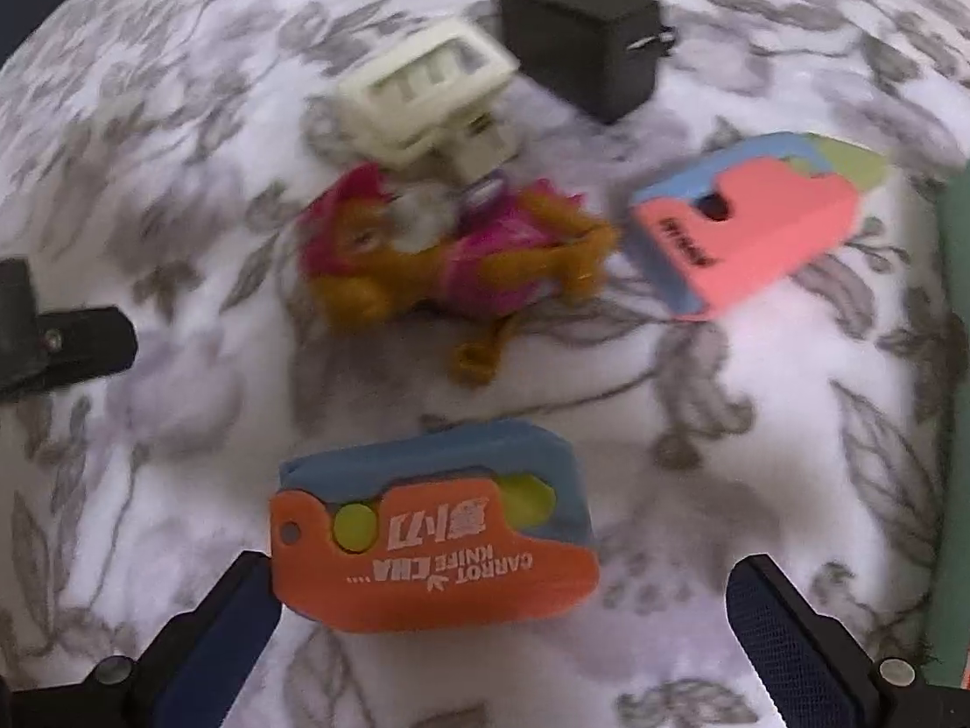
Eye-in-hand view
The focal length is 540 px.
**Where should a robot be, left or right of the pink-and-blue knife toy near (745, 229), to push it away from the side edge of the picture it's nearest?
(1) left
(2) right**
2

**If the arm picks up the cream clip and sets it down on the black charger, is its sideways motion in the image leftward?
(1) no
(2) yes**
1

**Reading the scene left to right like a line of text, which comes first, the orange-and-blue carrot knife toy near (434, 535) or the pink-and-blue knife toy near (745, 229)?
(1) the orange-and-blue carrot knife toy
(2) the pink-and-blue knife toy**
1

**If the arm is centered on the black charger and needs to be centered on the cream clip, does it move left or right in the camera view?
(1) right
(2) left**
2

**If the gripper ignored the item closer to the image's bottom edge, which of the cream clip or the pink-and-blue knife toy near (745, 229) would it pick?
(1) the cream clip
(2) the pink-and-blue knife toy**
1

